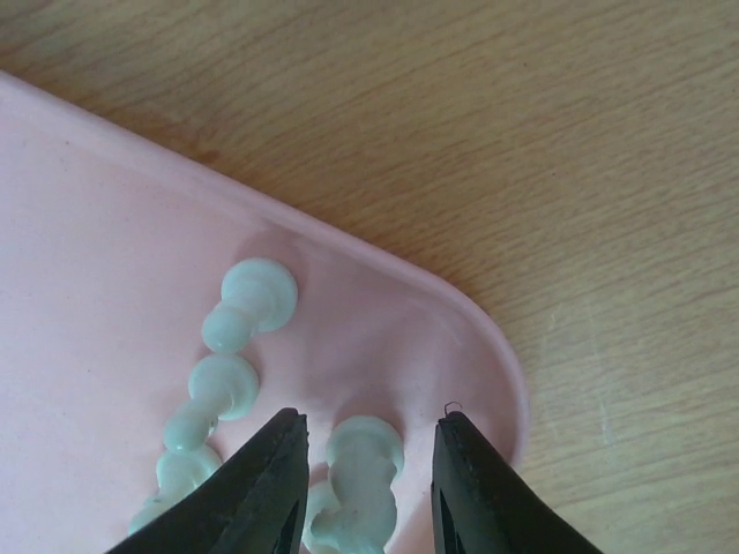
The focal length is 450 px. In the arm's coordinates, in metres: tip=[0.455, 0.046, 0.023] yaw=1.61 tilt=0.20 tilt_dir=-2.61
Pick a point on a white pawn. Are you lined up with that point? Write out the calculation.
White pawn: at (258, 289)
Spot straight below the gripper: (378, 418)
Offset right in the image ~ -0.024 m
Offset up in the image ~ 0.032 m
Image right, in the arm's axes = (cos(yaw), sin(yaw)) = (cos(1.61), sin(1.61)) = (-0.039, 0.999)
Image up, in the arm's axes = (-sin(yaw), cos(yaw)) = (-0.999, -0.039)
Move = offset right * image right + offset up * image up = -0.024 * (-0.039, 0.999) + 0.032 * (-0.999, -0.039) = (-0.031, -0.025) m
Goal = tip + move = (0.455, 0.046) + (-0.031, -0.025) = (0.424, 0.021) m
Distance to move = sqrt((-0.031)**2 + (-0.025)**2) = 0.040 m
Lined up (within 0.02 m)? 0.040 >= 0.02, so no
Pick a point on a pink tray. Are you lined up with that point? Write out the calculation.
Pink tray: at (124, 233)
Spot straight below the gripper: (378, 418)
Offset right in the image ~ -0.055 m
Offset up in the image ~ 0.041 m
Image right, in the arm's axes = (cos(yaw), sin(yaw)) = (cos(1.61), sin(1.61)) = (-0.039, 0.999)
Image up, in the arm's axes = (-sin(yaw), cos(yaw)) = (-0.999, -0.039)
Move = offset right * image right + offset up * image up = -0.055 * (-0.039, 0.999) + 0.041 * (-0.999, -0.039) = (-0.039, -0.057) m
Goal = tip + move = (0.455, 0.046) + (-0.039, -0.057) = (0.416, -0.011) m
Distance to move = sqrt((-0.039)**2 + (-0.057)**2) = 0.069 m
Lined up (within 0.02 m)? 0.069 >= 0.02, so no
